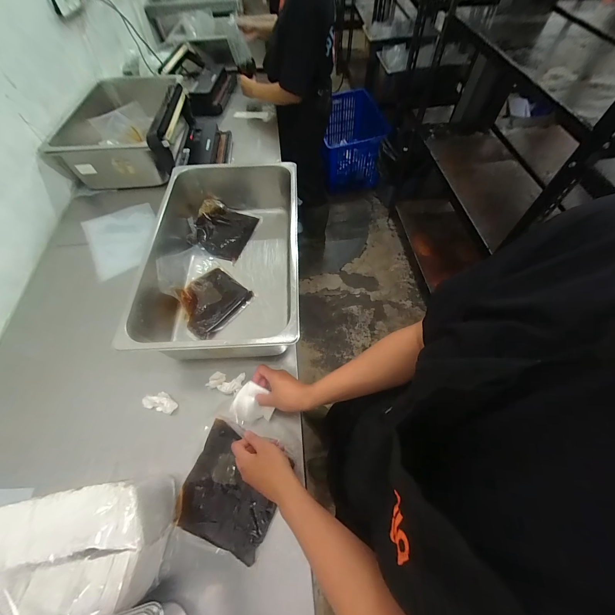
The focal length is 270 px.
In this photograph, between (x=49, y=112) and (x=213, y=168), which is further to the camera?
(x=49, y=112)

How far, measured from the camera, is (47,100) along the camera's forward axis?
2.910 ft

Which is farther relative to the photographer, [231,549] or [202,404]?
[202,404]

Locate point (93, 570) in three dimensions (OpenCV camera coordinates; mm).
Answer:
(-262, 323, 336)

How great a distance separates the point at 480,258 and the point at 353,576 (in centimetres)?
178.3

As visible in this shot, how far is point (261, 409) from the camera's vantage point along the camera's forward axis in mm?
531

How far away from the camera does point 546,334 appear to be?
187 millimetres

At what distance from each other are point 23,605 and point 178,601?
0.20 metres

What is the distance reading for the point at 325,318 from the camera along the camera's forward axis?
5.363 ft

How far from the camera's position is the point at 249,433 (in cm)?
47.6

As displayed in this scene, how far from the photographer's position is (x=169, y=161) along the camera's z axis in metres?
0.81

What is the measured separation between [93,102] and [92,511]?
1.39 metres

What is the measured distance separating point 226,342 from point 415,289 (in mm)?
1547

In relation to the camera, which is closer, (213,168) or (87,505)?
(87,505)

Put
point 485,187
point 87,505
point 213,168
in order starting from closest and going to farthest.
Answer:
point 87,505 → point 213,168 → point 485,187

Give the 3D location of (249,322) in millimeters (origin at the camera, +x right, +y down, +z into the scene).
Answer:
(-141, 36, 666)

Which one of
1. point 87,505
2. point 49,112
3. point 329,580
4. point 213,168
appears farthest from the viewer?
point 49,112

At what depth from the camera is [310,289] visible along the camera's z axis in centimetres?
173.0

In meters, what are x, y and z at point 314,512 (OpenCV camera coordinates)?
(0.009, 0.271, 0.363)

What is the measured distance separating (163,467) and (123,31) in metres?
1.89

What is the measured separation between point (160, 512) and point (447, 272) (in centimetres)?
170.7

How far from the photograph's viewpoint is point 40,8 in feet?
2.89

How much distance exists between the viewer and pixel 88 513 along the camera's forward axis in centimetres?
35.7
